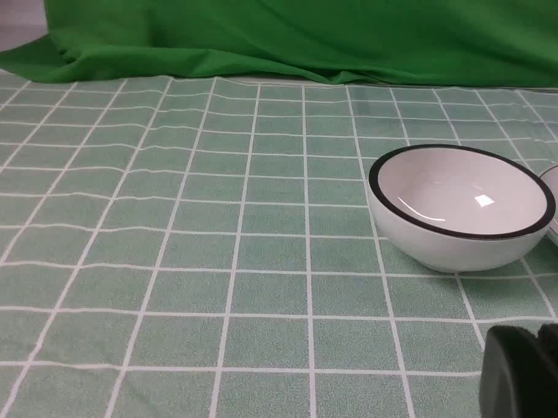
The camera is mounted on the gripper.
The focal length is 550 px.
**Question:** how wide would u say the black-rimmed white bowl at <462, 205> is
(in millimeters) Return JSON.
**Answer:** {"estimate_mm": 108}

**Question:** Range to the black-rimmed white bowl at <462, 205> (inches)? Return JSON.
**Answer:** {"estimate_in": 14.5}

